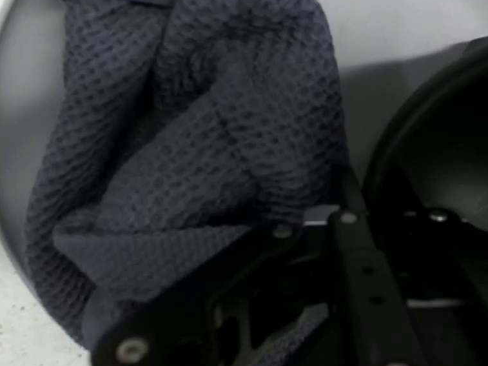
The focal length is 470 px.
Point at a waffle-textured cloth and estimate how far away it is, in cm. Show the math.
Location: (196, 148)
Opposite edges: (51, 133), (343, 133)
Span in the image = 343 - 51 = 292 px
True span: about 10.4 cm
Depth = focal length * true span / span in the image = 470 * 10.4 / 292 = 16.7 cm
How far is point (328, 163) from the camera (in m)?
0.167
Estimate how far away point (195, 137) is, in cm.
15.8
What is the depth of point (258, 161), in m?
0.158
